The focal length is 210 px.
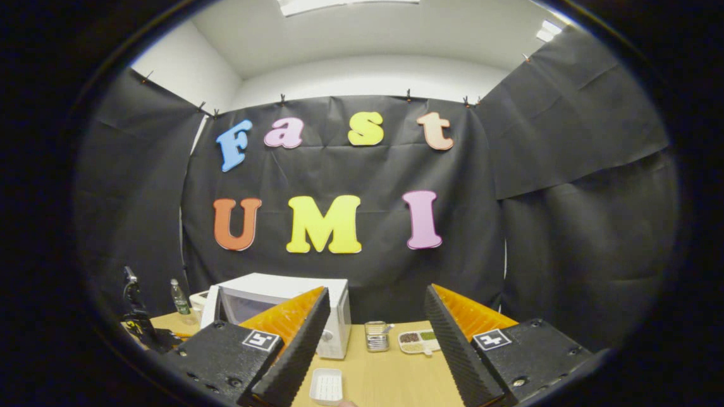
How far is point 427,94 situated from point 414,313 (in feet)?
5.02

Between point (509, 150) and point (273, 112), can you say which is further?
point (273, 112)

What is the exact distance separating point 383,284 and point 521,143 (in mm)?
1028

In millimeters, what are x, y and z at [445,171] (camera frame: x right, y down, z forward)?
(434, -192, 991)

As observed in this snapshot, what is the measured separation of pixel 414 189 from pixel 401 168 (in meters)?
0.14

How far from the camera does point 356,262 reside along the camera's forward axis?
0.92m

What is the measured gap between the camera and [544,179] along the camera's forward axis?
1.932 ft

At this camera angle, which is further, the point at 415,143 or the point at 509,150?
the point at 415,143

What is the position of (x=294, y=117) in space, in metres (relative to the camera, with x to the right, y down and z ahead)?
(-0.422, -0.605, 1.111)

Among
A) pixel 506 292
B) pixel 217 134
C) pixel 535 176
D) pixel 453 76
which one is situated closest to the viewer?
pixel 535 176

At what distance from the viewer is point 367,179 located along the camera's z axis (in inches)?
40.54

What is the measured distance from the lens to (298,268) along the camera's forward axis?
2.987 feet

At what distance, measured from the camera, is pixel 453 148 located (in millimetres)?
1032

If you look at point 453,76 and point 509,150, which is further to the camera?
point 453,76

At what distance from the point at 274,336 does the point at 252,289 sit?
2.018ft

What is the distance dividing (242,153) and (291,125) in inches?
13.72

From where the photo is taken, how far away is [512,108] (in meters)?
0.73

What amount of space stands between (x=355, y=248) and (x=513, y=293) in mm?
850

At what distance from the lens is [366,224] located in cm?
96.8

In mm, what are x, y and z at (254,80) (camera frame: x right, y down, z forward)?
(-1182, -1515, 1593)

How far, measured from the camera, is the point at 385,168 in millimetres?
1037

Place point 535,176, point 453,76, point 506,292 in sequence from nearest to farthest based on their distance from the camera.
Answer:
point 535,176 → point 506,292 → point 453,76

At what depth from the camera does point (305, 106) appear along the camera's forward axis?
113.8 centimetres
